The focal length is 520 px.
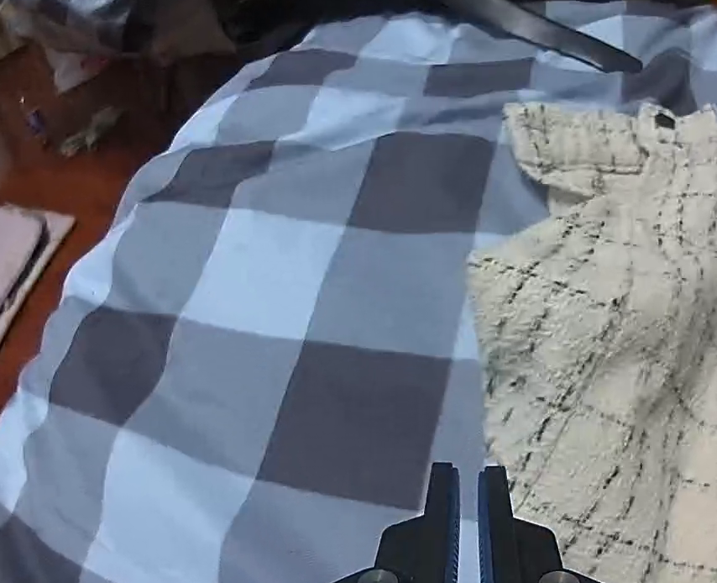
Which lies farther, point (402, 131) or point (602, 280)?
point (402, 131)

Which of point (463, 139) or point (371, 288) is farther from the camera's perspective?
point (463, 139)

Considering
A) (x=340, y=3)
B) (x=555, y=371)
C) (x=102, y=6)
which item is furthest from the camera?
(x=102, y=6)

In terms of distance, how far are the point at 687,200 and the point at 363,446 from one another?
8.42 inches

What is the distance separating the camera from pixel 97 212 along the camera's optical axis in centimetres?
116.8

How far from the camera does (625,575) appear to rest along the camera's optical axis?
0.14 metres

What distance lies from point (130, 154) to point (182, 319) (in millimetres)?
1224

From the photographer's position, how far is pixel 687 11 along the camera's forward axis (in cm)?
34.6

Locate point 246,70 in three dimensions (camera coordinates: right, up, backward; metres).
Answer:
(-0.107, 0.195, -0.425)

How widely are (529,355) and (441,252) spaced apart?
10.0cm

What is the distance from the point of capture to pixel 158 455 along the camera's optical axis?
22.6 centimetres

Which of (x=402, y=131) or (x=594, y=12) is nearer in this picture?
(x=402, y=131)

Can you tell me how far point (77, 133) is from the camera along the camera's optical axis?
1443mm

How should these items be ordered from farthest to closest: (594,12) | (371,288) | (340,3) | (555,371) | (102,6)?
1. (102,6)
2. (340,3)
3. (594,12)
4. (371,288)
5. (555,371)

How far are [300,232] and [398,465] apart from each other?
143 millimetres

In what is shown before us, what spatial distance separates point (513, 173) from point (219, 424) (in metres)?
0.21

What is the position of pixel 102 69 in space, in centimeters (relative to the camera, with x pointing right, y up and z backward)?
(-103.7, 86.1, -170.6)

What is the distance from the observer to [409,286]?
0.26m

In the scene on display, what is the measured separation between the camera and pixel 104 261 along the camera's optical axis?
312mm

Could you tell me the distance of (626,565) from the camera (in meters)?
0.14

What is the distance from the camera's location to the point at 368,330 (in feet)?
0.81

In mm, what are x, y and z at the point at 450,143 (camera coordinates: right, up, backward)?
(54, 93, -309)

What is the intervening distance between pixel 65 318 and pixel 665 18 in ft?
1.69
